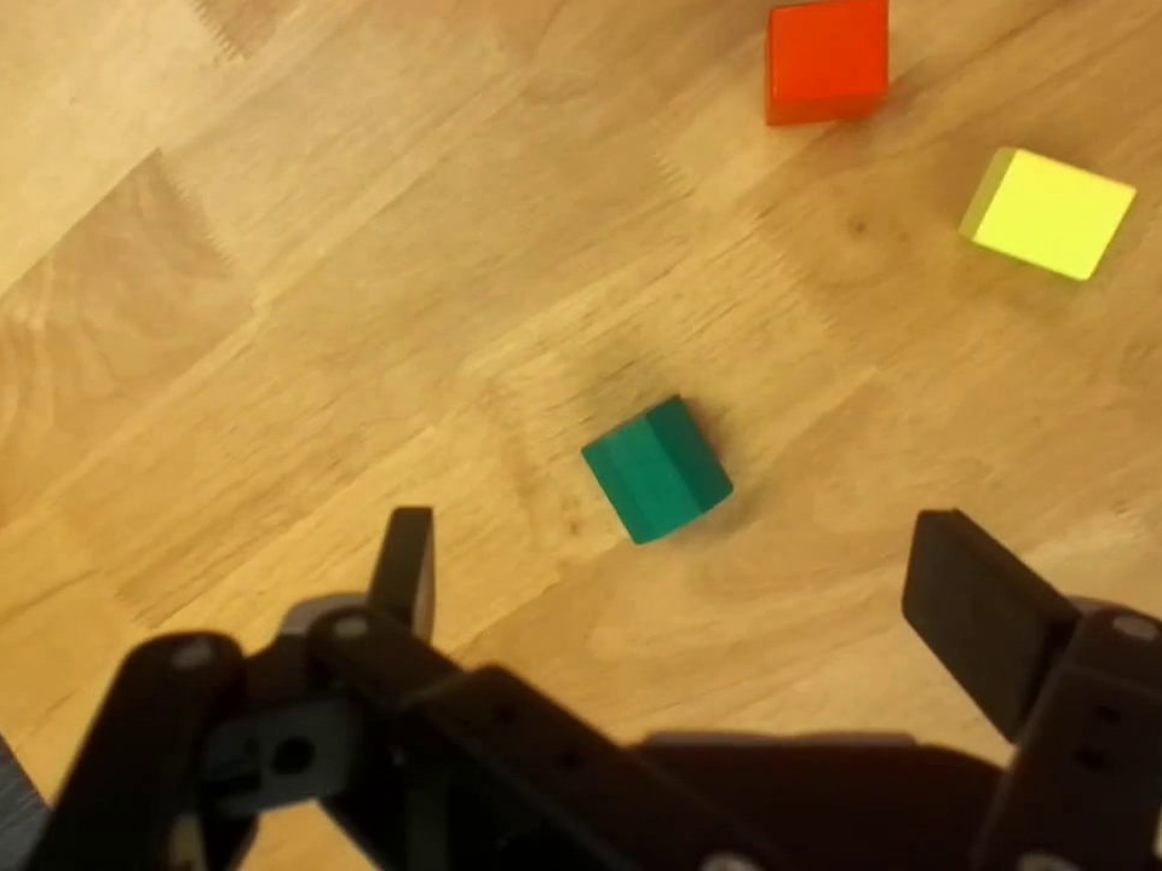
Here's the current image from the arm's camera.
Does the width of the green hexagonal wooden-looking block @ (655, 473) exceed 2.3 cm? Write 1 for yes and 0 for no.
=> 1
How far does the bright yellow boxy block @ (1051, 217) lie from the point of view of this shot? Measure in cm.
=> 25.6
